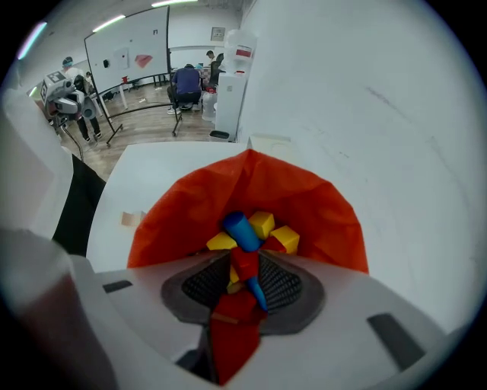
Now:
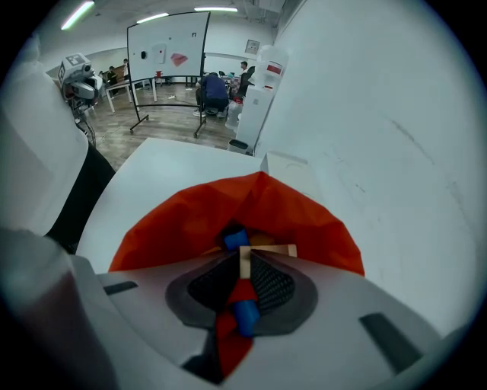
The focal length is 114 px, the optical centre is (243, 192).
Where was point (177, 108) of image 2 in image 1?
[150, 110]
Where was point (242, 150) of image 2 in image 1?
[224, 139]
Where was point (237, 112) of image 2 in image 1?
[212, 102]
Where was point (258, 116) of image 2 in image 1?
[234, 103]
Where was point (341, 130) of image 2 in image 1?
[317, 103]
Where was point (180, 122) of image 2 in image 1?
[156, 124]
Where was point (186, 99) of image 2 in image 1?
[158, 99]
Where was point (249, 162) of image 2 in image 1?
[234, 148]
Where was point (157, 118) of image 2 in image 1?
[132, 125]
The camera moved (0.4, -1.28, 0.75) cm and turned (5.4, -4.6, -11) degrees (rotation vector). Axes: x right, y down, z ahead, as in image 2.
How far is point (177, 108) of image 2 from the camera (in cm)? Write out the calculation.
Same point in image 1: (150, 110)
Lens distortion: too large to triangulate
Depth ~ 203.9 cm
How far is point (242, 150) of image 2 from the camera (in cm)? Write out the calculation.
Same point in image 1: (224, 139)
Lens distortion: small
Without the rotation = (224, 139) rotated by (-5.4, 4.6, 11) degrees = (243, 150)
Parallax in x = 243 - 242 = 1 px, too small to triangulate
Depth ~ 140.7 cm
